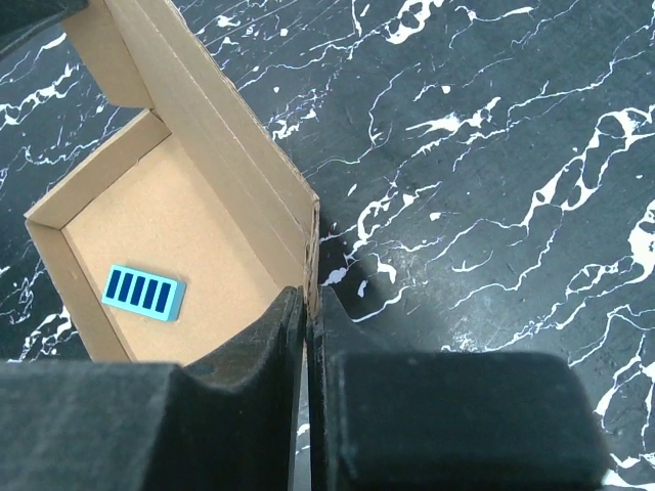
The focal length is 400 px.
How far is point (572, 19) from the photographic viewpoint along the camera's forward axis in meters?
0.266

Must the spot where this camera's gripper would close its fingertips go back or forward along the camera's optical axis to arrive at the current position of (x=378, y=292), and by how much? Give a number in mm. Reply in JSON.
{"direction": "forward", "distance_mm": 118}

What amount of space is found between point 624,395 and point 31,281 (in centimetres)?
43.7

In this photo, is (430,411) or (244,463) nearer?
(430,411)

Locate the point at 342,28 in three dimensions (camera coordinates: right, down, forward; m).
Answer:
(0.011, -0.168, 0.304)

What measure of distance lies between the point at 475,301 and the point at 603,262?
3.07 inches

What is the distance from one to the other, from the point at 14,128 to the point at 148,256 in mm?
199

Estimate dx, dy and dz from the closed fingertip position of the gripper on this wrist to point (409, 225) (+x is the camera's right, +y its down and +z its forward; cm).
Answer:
(6.3, -3.3, 12.1)

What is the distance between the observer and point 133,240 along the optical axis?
1.023 feet

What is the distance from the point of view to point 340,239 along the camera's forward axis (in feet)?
0.916

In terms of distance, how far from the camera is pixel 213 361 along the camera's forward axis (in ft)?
0.257

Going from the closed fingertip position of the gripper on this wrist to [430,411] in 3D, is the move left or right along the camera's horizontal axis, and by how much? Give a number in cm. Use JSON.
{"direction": "right", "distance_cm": 1.6}

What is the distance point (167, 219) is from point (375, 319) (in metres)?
0.175

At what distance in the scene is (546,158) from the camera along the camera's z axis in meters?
0.256

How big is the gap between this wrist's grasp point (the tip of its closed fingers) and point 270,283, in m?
0.140

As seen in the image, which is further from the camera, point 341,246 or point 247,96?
point 247,96

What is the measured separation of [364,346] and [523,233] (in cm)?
20.4

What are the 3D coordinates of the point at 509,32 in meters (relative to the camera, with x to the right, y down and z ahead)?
(0.125, -0.150, 0.274)

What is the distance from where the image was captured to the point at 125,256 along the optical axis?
31.1 cm

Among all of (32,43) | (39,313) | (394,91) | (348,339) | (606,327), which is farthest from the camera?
(32,43)

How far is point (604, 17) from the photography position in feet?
0.858

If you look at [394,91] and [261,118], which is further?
[261,118]

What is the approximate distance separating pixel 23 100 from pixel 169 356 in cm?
28.4

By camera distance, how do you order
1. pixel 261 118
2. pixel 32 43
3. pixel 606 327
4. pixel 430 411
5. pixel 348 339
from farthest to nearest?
pixel 32 43, pixel 261 118, pixel 606 327, pixel 348 339, pixel 430 411

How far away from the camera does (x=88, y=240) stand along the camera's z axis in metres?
0.319

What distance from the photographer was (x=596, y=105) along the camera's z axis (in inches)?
10.01

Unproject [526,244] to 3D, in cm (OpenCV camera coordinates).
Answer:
(12.4, -0.3, 25.1)
